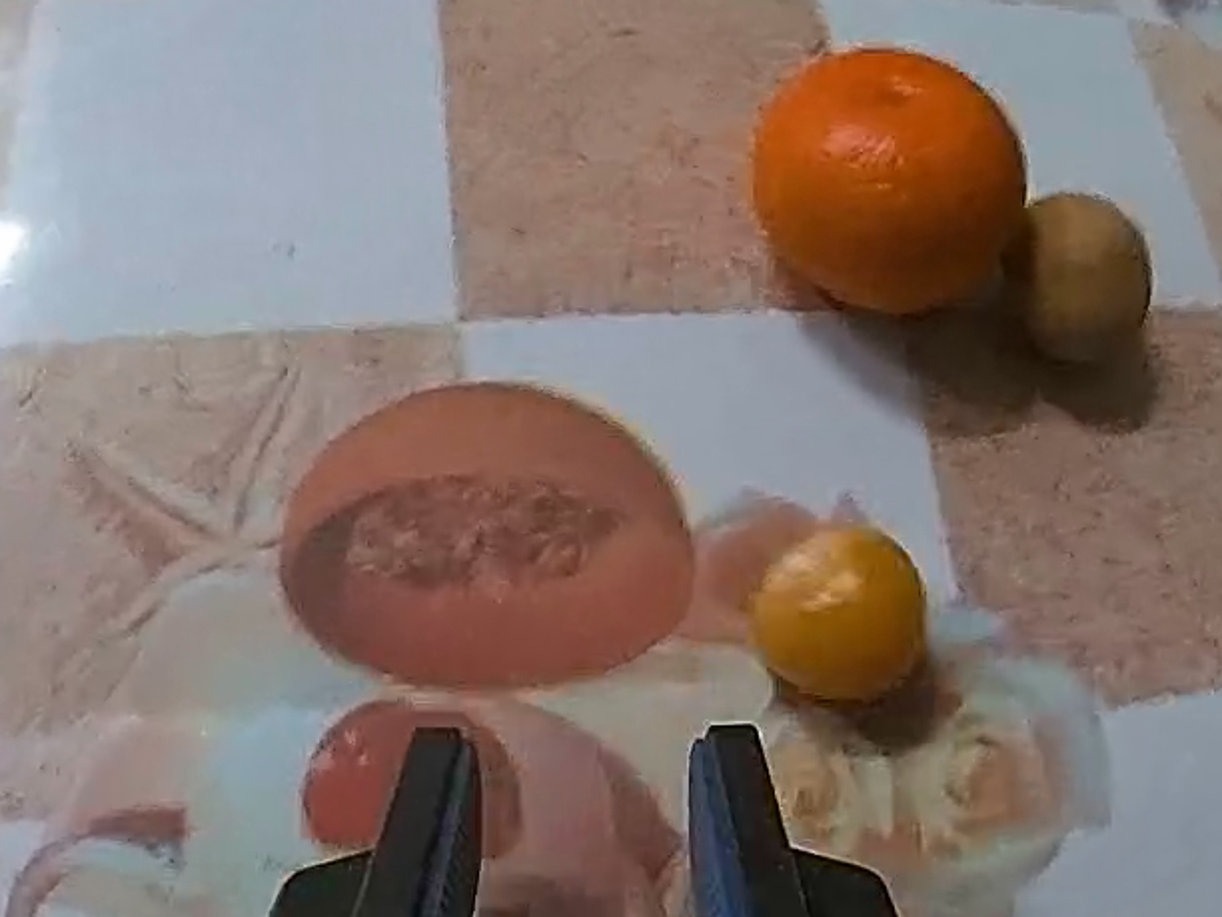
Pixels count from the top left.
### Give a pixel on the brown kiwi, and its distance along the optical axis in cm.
(1077,274), 16.7 centimetres

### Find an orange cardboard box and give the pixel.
Can't see any orange cardboard box

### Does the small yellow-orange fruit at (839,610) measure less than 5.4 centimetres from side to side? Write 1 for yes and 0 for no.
1

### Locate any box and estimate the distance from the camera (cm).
Not in the image

